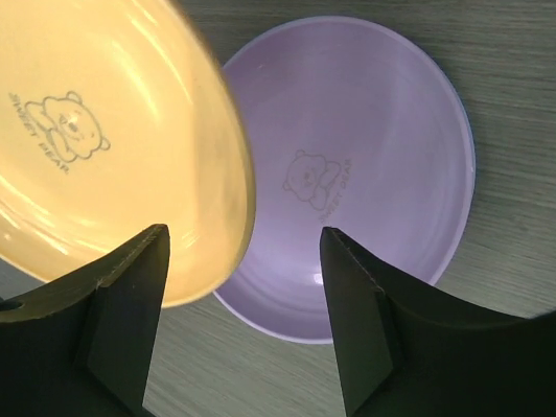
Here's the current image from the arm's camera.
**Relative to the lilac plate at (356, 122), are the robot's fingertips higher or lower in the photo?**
lower

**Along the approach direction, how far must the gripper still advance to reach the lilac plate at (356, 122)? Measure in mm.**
116

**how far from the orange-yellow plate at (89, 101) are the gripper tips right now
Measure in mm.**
88

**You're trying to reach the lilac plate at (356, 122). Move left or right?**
right

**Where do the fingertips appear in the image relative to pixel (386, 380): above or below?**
above

